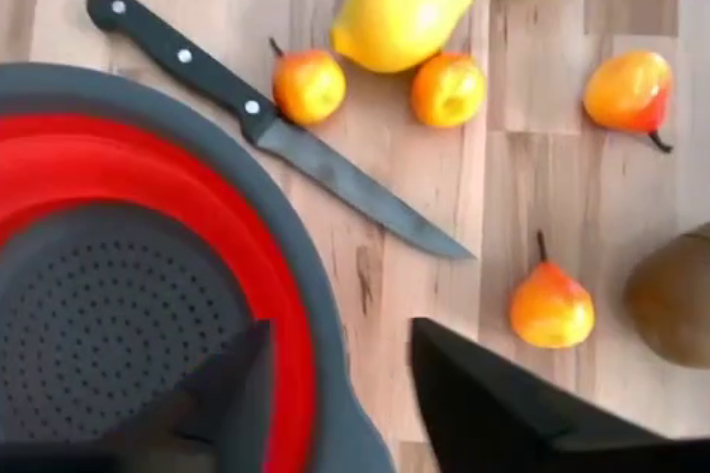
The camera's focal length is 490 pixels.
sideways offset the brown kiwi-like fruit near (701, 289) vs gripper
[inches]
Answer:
Right by 5.5in.
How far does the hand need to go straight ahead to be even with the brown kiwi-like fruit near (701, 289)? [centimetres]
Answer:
7.0cm.
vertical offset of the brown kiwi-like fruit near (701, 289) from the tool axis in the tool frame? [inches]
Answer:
Down by 0.9in.
